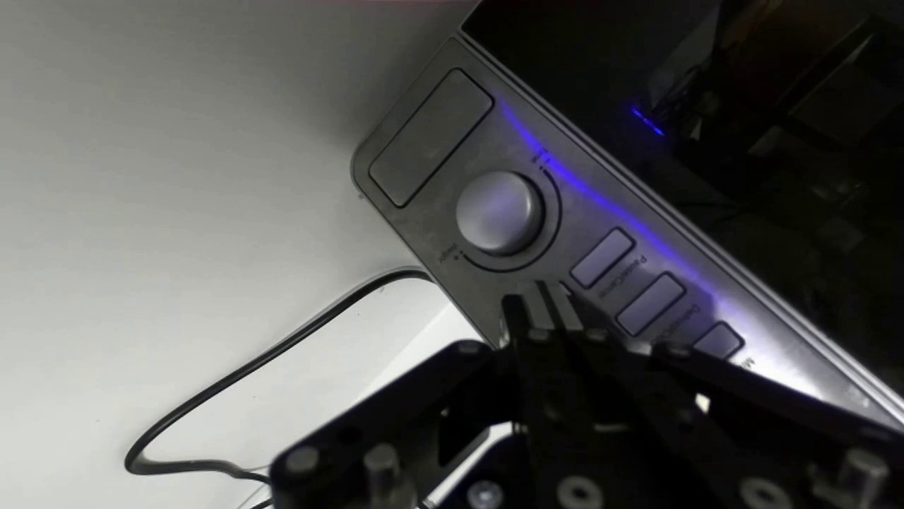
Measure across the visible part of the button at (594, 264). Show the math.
Physical span ≈ 2.3 cm
Opposite edges: (577, 282), (625, 235)
Span in pixels = √((625 - 577)² + (282 - 235)²) = 67 px
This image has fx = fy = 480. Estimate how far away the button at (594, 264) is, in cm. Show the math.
Distance = focal length × physical span / span in pixels = 480 × 2.3 / 67 = 16.5 cm
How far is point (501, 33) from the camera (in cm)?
19.5
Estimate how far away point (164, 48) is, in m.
0.148
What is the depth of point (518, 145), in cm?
18.5
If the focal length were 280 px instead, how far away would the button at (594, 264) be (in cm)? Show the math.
Distance = focal length × physical span / span in pixels = 280 × 2.3 / 67 = 9.6 cm
